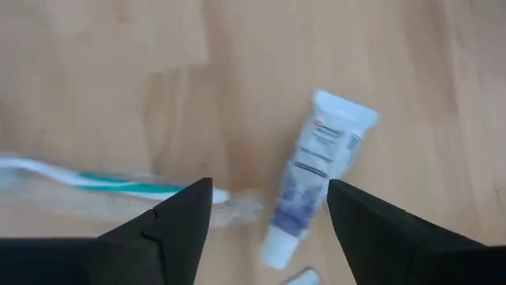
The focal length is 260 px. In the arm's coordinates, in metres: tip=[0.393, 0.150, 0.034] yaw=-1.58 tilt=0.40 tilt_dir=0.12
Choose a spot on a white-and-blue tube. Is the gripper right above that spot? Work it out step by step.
White-and-blue tube: at (317, 174)
Spot straight below the gripper: (273, 178)
Error right in the picture ~ 0.022 m
Error up in the picture ~ 0.004 m
Picture right, in the arm's axes = (cos(yaw), sin(yaw)) = (cos(-1.58), sin(-1.58)) = (-0.009, -1.000)
Picture up, in the arm's axes = (-sin(yaw), cos(yaw)) = (1.000, -0.009)
Move = error right * picture right + error up * picture up = 0.022 * (-0.009, -1.000) + 0.004 * (1.000, -0.009) = (0.004, -0.022) m
New position = tip + move = (0.393, 0.150) + (0.004, -0.022) = (0.397, 0.128) m
Distance to move = sqrt(0.004**2 + (-0.022)**2) = 0.022 m
Lined up (within 0.02 m)? 0.022 >= 0.02, so no
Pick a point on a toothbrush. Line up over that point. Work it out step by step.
Toothbrush: at (94, 184)
Spot straight below the gripper: (273, 178)
Error right in the picture ~ -0.101 m
Error up in the picture ~ -0.003 m
Picture right, in the arm's axes = (cos(yaw), sin(yaw)) = (cos(-1.58), sin(-1.58)) = (-0.009, -1.000)
Picture up, in the arm's axes = (-sin(yaw), cos(yaw)) = (1.000, -0.009)
Move = error right * picture right + error up * picture up = -0.101 * (-0.009, -1.000) + (-0.003) * (1.000, -0.009) = (-0.002, 0.101) m
New position = tip + move = (0.393, 0.150) + (-0.002, 0.101) = (0.391, 0.251) m
Distance to move = sqrt((-0.002)**2 + 0.101**2) = 0.101 m
Lined up before moving (within 0.02 m)? 0.101 >= 0.02, so no
